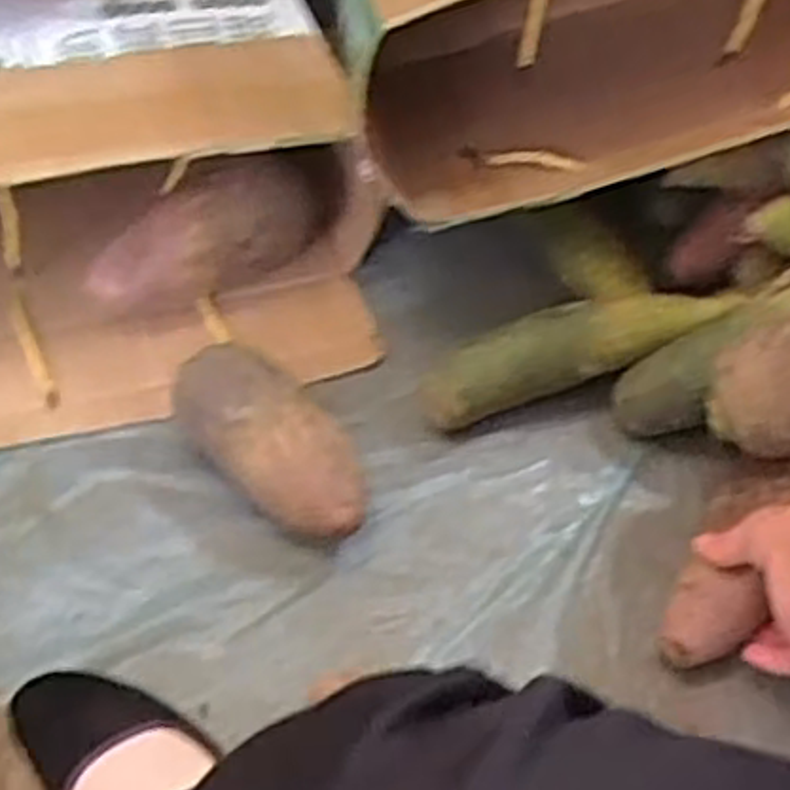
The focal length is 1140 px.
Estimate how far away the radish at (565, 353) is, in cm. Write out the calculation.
Edges: (426, 412), (742, 294)
Real size ~ 22.5 cm
Size in the image = sqrt((742 - 426)**2 + (412 - 294)**2) = 337 px
Depth = focal length * real size / size in the image = 1140 * 22.5 / 337 = 76.1 cm
